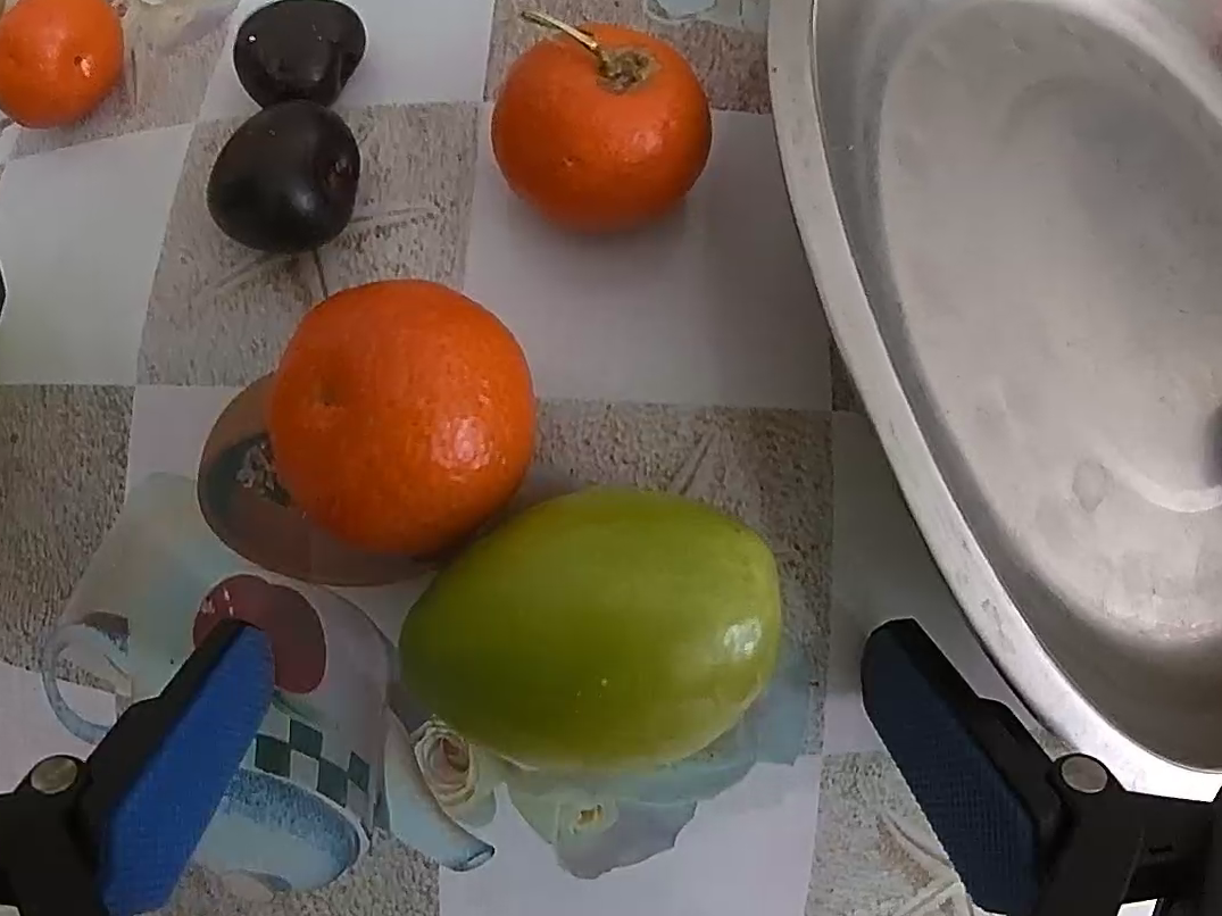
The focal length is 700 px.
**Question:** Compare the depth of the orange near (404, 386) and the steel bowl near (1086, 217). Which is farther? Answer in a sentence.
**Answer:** Between the orange near (404, 386) and the steel bowl near (1086, 217), the more distant from the lens is the steel bowl.

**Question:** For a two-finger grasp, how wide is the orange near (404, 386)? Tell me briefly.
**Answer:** The estimated width of the orange near (404, 386) is 0.038 metres.

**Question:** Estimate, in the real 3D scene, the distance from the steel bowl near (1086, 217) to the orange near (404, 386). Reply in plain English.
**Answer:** Straight-line distance, the steel bowl near (1086, 217) to the orange near (404, 386): 0.155 metres.

